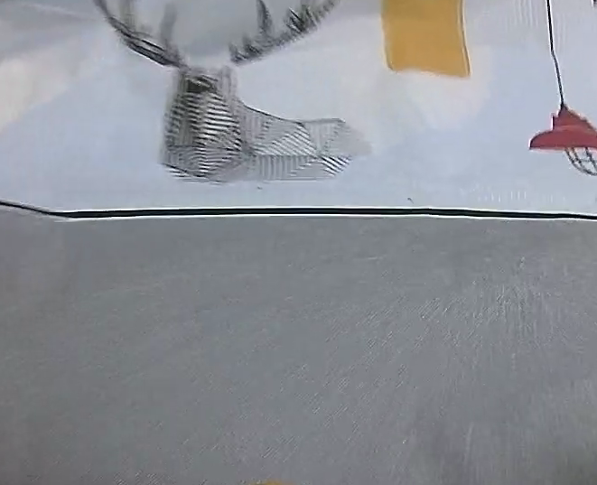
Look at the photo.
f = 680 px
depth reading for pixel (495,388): 305 mm.
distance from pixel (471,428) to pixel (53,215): 254 mm.
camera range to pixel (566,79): 457 mm.
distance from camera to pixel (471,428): 290 mm.
